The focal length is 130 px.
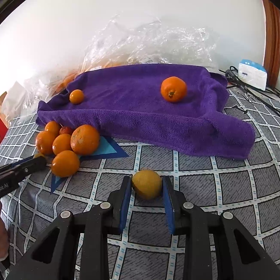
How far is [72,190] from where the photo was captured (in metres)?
0.131

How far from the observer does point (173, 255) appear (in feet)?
0.241

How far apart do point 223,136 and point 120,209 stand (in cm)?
11.5

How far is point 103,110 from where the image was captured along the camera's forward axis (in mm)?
160

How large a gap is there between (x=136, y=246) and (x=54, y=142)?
162 mm

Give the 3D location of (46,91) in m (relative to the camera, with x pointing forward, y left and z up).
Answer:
(0.331, 0.306, 0.161)

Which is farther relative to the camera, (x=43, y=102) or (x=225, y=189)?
(x=43, y=102)

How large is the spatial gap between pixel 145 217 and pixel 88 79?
1.212 ft

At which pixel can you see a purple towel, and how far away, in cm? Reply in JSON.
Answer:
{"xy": [133, 112], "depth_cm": 14.7}

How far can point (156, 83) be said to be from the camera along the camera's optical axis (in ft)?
0.881

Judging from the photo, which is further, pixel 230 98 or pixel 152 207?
pixel 230 98

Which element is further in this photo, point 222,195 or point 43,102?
point 43,102

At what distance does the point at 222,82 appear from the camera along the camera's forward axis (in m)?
0.228

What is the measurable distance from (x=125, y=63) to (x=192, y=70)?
0.211 meters

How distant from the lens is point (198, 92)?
0.213 metres

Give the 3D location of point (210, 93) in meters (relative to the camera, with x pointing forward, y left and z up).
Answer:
(0.158, -0.098, 0.066)

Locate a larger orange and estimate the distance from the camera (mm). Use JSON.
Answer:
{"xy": [173, 89], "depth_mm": 182}

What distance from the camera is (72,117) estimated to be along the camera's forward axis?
7.26 inches

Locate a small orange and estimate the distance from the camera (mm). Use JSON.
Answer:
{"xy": [76, 96], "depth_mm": 251}

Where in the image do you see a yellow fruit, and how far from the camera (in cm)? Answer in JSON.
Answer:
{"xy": [147, 183], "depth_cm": 10.5}

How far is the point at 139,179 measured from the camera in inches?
4.27
